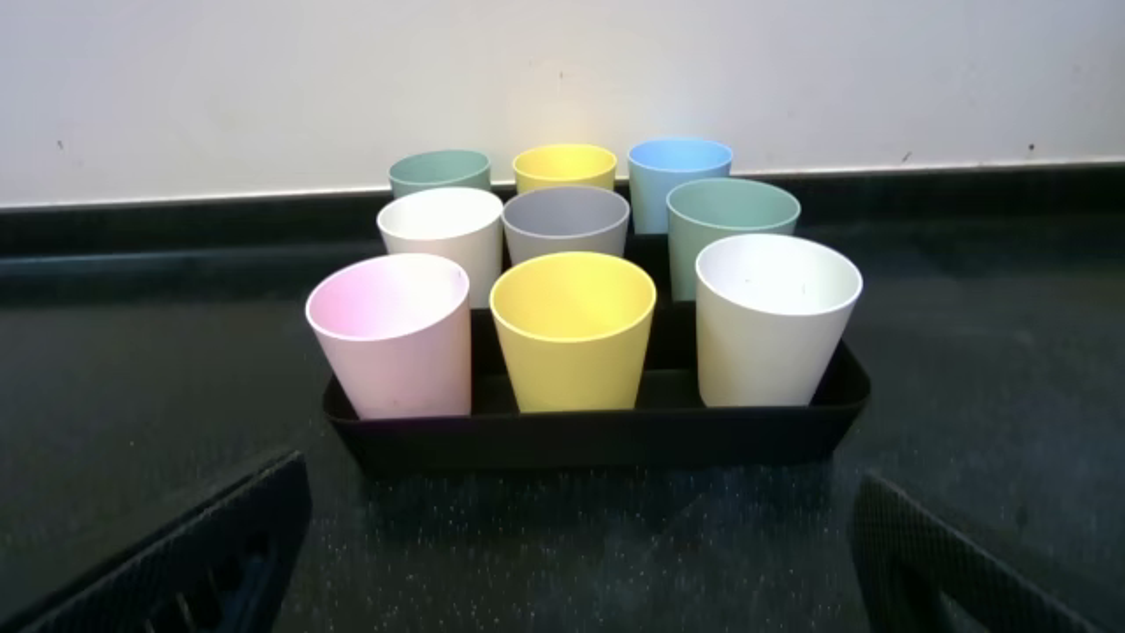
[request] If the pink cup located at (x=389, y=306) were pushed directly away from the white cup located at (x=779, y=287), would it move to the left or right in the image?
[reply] left
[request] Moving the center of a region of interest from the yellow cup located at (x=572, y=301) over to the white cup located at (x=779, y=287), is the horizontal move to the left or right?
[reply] right
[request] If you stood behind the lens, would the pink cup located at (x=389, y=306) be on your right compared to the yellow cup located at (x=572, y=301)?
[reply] no
